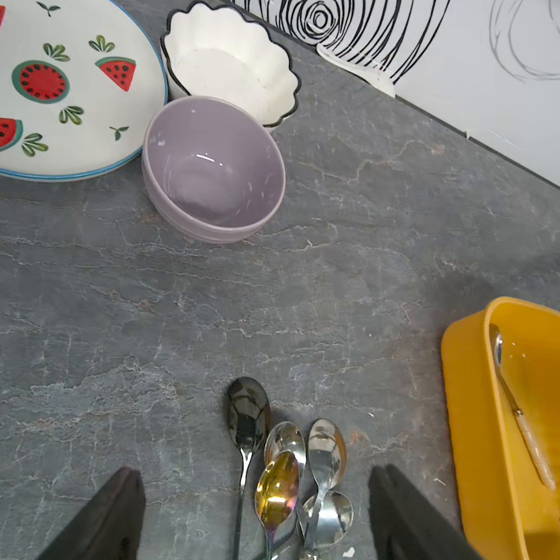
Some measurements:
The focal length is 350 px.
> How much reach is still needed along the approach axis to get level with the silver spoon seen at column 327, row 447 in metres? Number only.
0.150
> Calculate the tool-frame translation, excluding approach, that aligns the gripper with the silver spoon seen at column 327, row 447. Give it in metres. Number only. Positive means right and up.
(+0.062, -0.170)
